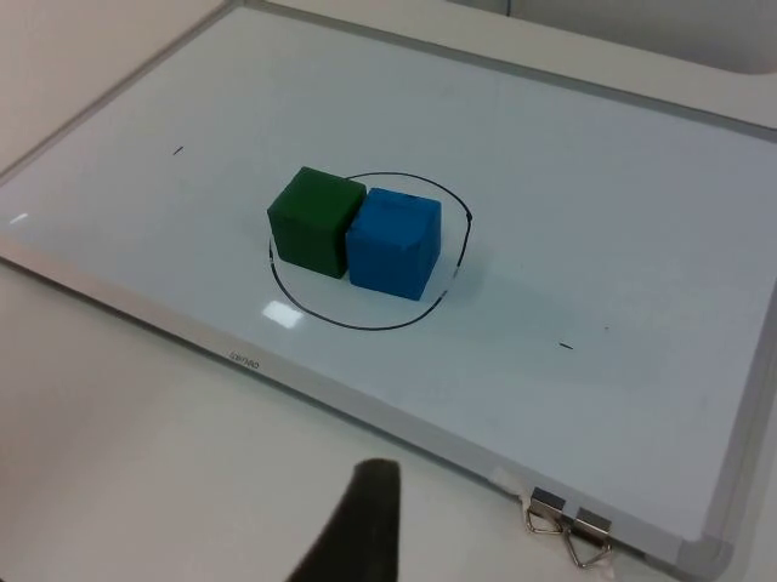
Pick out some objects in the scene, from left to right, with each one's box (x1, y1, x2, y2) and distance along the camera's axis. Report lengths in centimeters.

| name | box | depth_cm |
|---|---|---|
| whiteboard | [0, 8, 777, 561] | 47.3 |
| green cube | [267, 167, 365, 278] | 48.2 |
| blue cube | [346, 188, 442, 301] | 46.3 |

